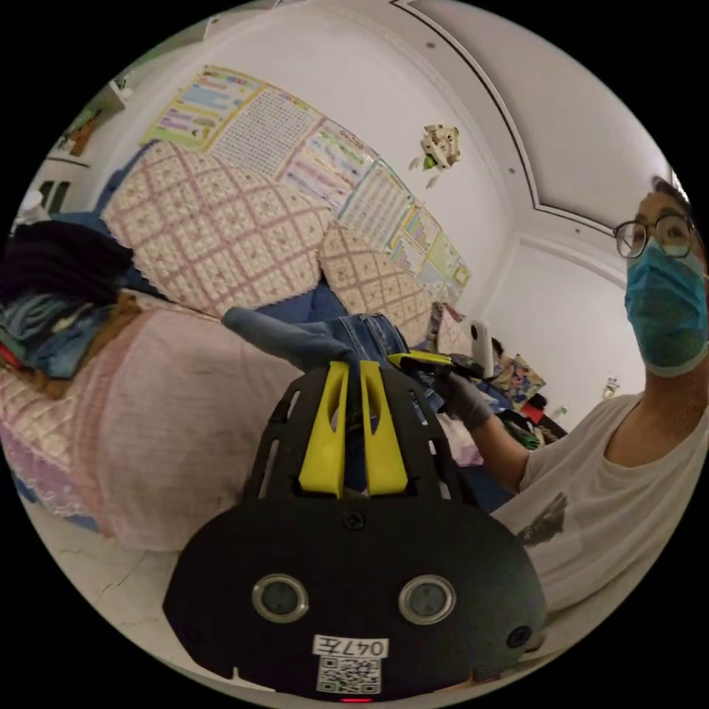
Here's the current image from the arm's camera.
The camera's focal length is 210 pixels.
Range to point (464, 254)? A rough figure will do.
Estimated at 256 centimetres.
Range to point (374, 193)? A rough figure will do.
Estimated at 149 centimetres.
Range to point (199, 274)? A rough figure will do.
Estimated at 68 centimetres.
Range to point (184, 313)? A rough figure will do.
Estimated at 68 centimetres.
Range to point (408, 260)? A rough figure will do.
Estimated at 208 centimetres.
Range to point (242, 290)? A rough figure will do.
Estimated at 82 centimetres.
